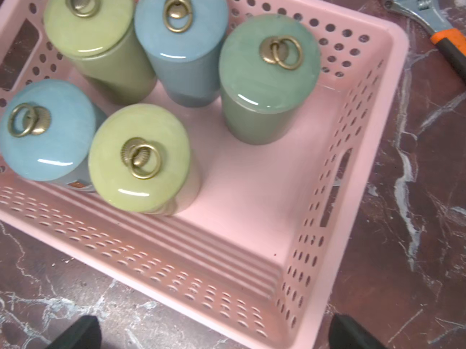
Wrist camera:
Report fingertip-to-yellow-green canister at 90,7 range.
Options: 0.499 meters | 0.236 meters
0.236 meters

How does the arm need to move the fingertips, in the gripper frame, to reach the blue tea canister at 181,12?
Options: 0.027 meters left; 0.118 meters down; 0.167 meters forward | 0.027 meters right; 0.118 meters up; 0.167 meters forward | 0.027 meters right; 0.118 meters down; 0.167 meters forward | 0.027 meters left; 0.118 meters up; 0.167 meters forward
0.027 meters left; 0.118 meters up; 0.167 meters forward

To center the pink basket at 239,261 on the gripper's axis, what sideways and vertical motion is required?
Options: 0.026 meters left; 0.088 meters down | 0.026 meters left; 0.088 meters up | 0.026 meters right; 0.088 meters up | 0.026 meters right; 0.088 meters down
0.026 meters right; 0.088 meters down

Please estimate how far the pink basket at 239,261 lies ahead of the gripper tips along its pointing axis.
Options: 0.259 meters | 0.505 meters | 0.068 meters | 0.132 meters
0.132 meters

